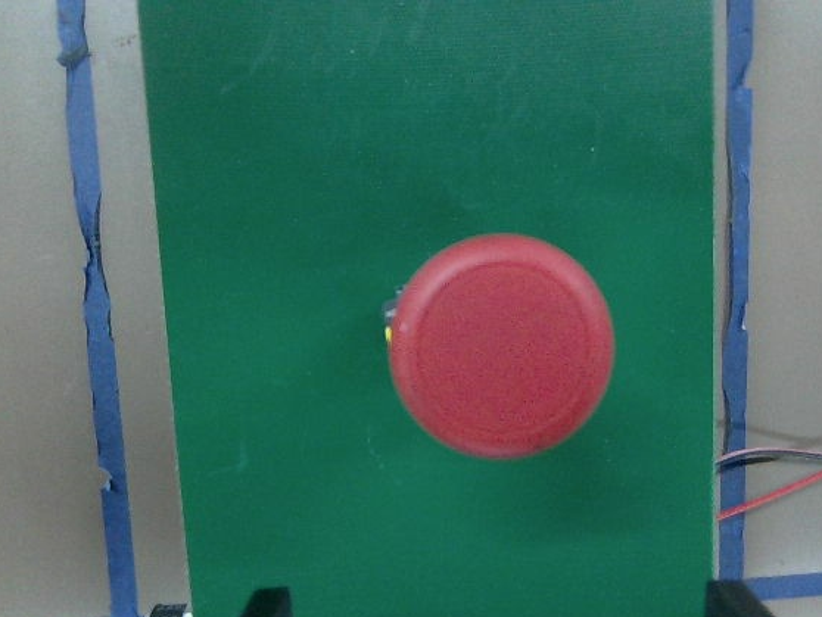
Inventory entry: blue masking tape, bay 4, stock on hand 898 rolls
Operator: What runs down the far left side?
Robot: A strip of blue tape
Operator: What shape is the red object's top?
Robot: Round
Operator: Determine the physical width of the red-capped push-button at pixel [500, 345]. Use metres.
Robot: Approximately 0.048 metres.
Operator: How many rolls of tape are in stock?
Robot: There are 898 rolls in stock.
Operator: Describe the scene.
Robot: A round red object sits on a green rectangular surface, with a small dark and yellow part peeking out at its left edge. Torn blue tape runs along both sides over a pale grey background. A few thin wires come in from the right, and dark gripper tips show at the bottom.
